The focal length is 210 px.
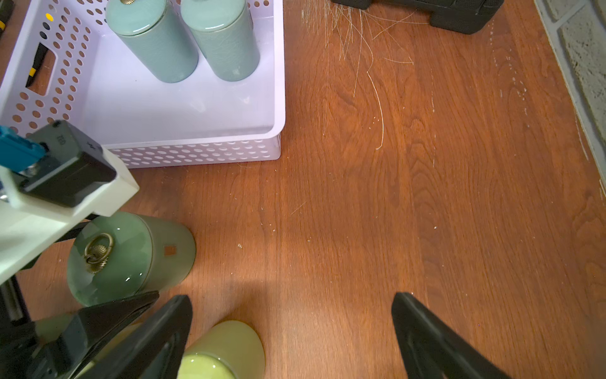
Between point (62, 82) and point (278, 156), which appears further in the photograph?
point (62, 82)

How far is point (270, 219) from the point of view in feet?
0.883

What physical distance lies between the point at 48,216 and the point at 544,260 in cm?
43.5

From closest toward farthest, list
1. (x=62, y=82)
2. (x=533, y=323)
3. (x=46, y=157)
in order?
(x=46, y=157) → (x=533, y=323) → (x=62, y=82)

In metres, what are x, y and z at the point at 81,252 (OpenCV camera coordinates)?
(-0.178, 0.052, 0.178)

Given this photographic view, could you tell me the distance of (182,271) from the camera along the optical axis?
0.791ft

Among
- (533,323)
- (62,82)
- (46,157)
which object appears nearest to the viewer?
(46,157)

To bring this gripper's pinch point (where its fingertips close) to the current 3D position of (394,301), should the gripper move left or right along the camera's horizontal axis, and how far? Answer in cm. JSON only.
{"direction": "right", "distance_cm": 4.3}

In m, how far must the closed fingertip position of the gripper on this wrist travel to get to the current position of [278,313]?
0.172

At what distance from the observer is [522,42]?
11.98 inches

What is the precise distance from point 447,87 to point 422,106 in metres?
0.046

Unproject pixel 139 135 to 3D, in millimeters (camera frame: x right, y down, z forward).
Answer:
(-225, -70, 309)

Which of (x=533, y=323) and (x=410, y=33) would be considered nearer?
(x=533, y=323)

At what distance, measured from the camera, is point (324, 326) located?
0.237m

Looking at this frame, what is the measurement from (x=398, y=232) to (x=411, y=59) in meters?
0.235

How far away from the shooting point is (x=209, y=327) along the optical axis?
24.5 centimetres

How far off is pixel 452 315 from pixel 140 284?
312 mm

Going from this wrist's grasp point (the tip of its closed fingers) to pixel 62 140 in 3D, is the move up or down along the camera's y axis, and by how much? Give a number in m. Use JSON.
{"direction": "up", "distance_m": 0.076}

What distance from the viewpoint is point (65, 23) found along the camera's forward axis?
0.305 meters

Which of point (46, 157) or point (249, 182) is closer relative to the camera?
point (46, 157)

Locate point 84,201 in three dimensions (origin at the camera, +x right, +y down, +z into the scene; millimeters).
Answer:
(-135, 9, 136)

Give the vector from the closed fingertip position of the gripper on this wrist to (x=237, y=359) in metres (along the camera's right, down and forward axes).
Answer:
(-0.048, 0.083, 0.081)

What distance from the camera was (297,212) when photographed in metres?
0.269

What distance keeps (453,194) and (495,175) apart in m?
0.057

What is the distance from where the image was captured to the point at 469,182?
0.262m

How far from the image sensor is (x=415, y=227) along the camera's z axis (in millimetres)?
255

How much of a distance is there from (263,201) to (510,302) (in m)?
0.295
